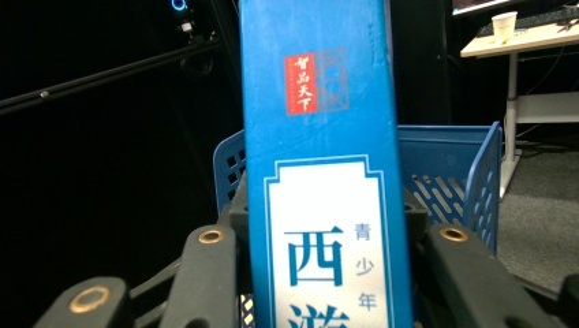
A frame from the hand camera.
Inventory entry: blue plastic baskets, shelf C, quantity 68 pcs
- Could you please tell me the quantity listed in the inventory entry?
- 68 pcs
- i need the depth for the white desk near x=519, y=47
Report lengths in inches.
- 43.4 inches.
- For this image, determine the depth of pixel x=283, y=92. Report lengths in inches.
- 2.8 inches.
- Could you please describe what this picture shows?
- A blue box with Chinese characters on a white label is held up close between dark gripper fingers, with a blue plastic basket behind it and a desk with a paper cup in the background.
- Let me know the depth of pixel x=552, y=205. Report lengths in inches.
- 53.3 inches.
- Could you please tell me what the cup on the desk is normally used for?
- It is normally used for holding drinks.
